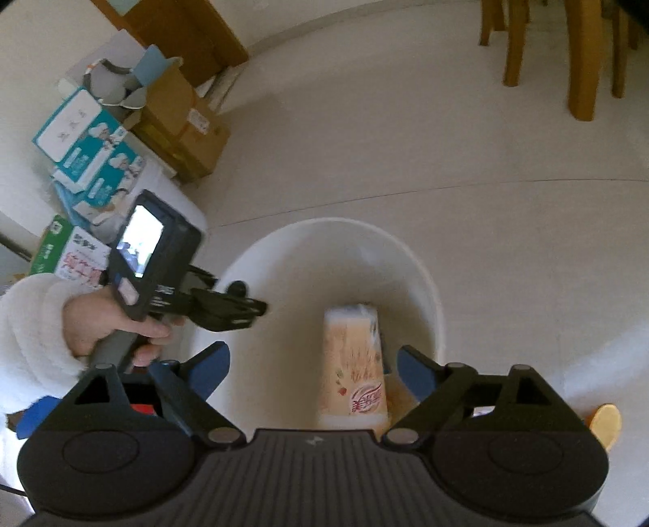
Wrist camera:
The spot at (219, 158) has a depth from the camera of 1003 mm.
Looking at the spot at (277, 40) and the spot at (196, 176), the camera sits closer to the spot at (196, 176).
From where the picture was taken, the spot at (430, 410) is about 67 mm away.
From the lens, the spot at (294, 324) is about 398 mm away.
